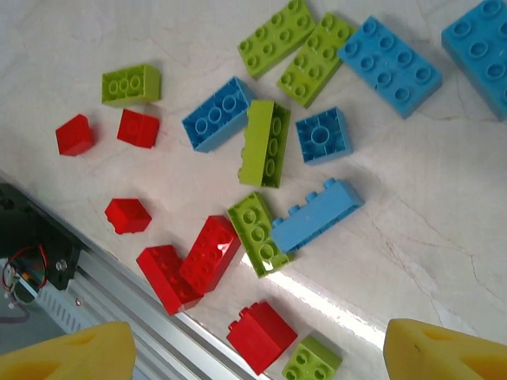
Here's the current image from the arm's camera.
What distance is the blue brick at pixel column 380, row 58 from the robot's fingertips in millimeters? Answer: 203 mm
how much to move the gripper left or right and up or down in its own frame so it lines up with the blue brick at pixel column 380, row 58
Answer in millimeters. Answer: right 82 mm, up 63 mm
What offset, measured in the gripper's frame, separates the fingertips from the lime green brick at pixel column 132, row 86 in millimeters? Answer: left 121 mm, up 34 mm, forward 283 mm
